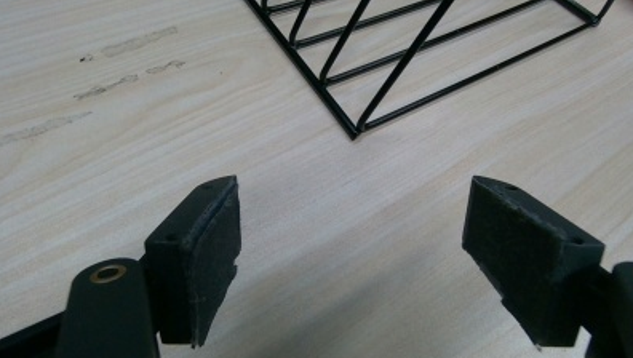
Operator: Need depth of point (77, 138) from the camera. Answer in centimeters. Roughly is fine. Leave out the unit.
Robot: 15
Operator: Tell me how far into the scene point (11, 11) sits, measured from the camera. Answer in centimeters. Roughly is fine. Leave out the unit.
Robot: 19
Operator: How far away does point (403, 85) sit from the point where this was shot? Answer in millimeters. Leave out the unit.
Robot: 183
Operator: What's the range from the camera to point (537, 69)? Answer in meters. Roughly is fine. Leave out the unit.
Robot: 0.20
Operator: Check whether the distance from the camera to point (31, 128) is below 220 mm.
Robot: Yes
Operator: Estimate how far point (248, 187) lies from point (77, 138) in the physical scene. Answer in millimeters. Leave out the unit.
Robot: 80
